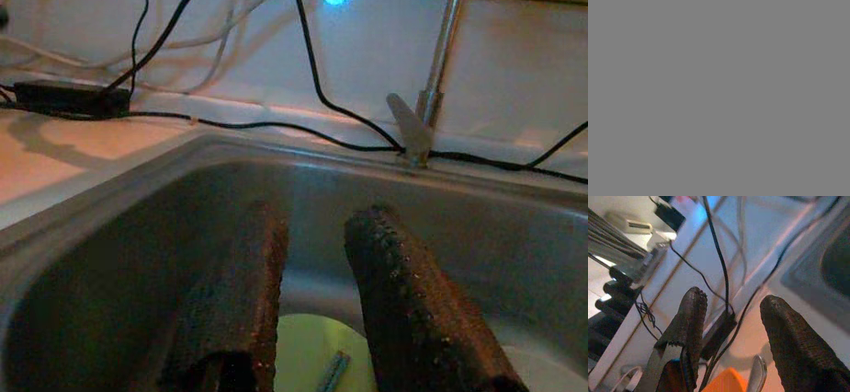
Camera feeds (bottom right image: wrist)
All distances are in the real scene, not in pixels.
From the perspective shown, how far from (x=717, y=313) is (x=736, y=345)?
0.12 meters

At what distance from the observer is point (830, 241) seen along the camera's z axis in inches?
11.79

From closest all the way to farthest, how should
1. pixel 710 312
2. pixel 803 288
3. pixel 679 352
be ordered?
pixel 679 352 → pixel 803 288 → pixel 710 312

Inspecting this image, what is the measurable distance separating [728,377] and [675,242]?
303mm

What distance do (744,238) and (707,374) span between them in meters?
0.33

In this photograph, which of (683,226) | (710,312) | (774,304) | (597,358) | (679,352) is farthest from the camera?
(597,358)

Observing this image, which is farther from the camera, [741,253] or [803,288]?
[741,253]

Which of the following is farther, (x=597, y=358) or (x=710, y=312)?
(x=597, y=358)

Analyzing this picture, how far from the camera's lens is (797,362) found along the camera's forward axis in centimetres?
6.4

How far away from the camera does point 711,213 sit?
359 mm

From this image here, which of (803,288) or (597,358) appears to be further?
(597,358)

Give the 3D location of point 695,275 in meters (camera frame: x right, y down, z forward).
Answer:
(-0.062, -0.050, 0.406)

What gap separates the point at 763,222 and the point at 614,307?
1.664ft

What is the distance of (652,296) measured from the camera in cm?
42.7

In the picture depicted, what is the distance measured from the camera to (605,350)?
0.51 metres

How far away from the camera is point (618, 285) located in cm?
48.6

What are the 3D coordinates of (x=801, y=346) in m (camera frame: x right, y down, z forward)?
(0.031, 0.019, 0.063)

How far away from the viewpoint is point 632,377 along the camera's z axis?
461 mm

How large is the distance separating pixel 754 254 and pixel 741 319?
16.4cm

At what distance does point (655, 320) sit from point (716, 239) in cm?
29.6

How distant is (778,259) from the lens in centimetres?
39.8

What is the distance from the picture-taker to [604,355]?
0.52 metres

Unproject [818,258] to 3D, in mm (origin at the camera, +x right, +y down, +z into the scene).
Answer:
(181, -70, 300)
